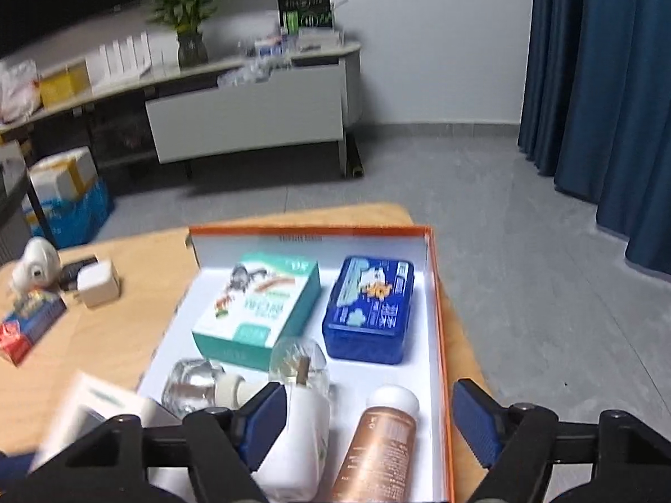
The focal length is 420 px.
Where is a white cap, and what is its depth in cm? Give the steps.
Position in the image: (393, 400)
Opposite edges: (372, 393), (419, 405)
Size in pixels = √((419 - 372)² + (405 - 393)²) = 49 px
Physical size ≈ 3.0 cm
Depth = focal length · physical size / size in pixels = 420 · 3.0 / 49 = 25.7 cm
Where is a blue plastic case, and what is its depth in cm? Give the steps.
Position in the image: (369, 311)
Opposite edges: (328, 303), (409, 314)
Size in pixels = √((409 - 328)² + (314 - 303)²) = 82 px
Physical size ≈ 6.1 cm
Depth = focal length · physical size / size in pixels = 420 · 6.1 / 82 = 31.2 cm
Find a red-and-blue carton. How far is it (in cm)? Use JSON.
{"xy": [26, 325], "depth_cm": 32.5}
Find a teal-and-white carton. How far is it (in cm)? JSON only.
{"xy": [260, 313], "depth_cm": 30.8}
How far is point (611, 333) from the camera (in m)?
0.846
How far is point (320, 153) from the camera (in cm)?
163.4
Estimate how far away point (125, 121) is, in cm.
127.7
